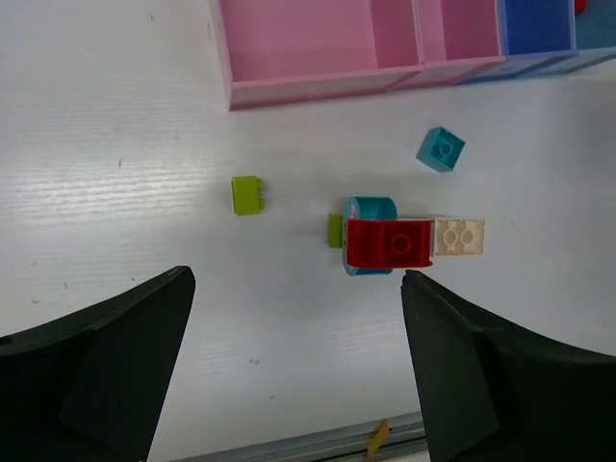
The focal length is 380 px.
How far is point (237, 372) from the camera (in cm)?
35.1
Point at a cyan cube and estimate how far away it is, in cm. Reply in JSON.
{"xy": [441, 148], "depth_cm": 36.9}
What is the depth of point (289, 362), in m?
0.362
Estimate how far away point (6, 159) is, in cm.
29.0
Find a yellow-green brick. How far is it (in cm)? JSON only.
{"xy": [248, 195], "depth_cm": 30.8}
